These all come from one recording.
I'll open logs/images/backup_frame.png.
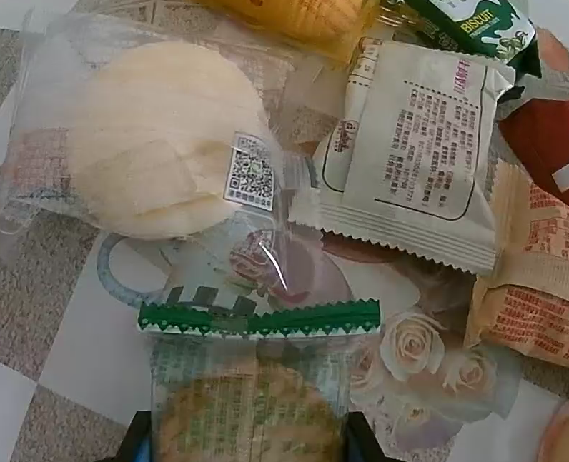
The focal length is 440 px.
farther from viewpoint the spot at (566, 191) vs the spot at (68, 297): the spot at (566, 191)
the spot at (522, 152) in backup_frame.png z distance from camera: 0.16 m
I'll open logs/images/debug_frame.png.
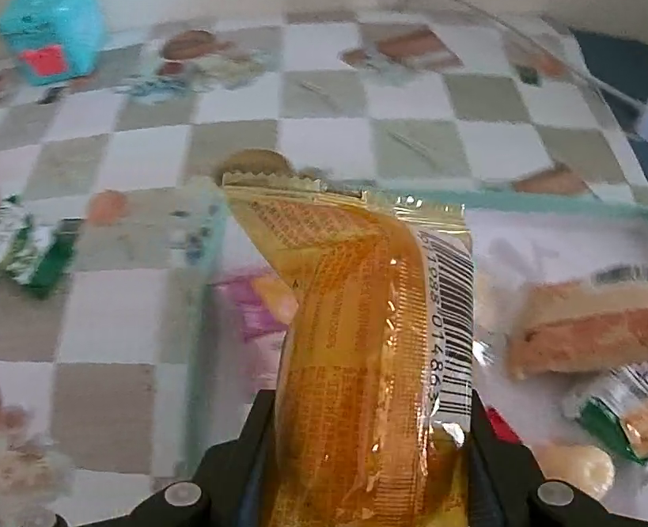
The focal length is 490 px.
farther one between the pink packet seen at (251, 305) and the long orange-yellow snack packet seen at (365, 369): the pink packet
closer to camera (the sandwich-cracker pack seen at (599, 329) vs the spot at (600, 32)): the sandwich-cracker pack seen at (599, 329)
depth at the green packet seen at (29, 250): 0.26 m
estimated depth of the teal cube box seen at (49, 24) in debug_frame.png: 0.32 m
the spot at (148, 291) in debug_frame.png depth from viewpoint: 0.27 m
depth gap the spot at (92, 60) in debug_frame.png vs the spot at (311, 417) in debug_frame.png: 0.29 m
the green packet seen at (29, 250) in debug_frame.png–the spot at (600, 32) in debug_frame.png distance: 0.58 m
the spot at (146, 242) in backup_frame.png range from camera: 0.13 m
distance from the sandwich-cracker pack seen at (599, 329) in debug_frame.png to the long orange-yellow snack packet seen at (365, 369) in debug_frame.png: 0.17 m
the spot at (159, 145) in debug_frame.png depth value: 0.33 m
